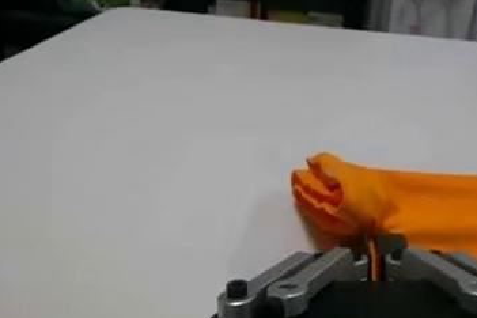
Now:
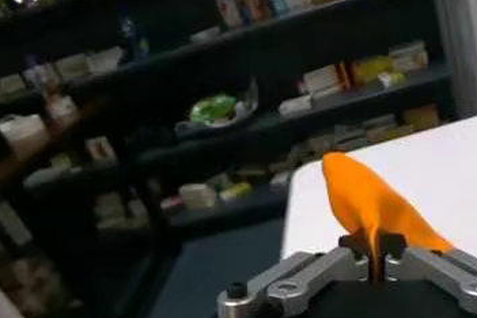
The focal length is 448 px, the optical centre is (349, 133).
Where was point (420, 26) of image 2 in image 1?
[346, 2]
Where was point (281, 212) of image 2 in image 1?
hidden
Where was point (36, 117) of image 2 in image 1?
out of view
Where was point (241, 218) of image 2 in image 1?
hidden
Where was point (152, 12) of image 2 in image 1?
out of view
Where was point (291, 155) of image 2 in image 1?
hidden
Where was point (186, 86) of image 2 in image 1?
out of view
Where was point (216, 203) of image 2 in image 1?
hidden
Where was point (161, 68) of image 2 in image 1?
out of view
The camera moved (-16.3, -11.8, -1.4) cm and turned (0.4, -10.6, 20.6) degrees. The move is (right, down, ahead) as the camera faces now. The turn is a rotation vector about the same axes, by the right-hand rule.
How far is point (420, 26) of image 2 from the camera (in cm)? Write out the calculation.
Same point in image 1: (346, 2)
Lens distortion: small
Corrected for the turn = (346, 2) rotated by (-0.4, 10.6, -20.6) degrees = (382, -1)
Shift in x = 382 - 420 = -38 px
Pixels from centre = 382 - 349 = 33 px
Depth = (focal length * move right - pixels from centre * move ahead) / shift = (448 * (-16.3) - 33 * (-1.4)) / (-38) = (-7302.4 - (-46.2)) / (-38) = -7256.2 / (-38) = 191.0 cm
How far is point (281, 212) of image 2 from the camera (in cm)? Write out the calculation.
Same point in image 1: hidden, so can't triangulate
Depth by eye: about 205.2 cm
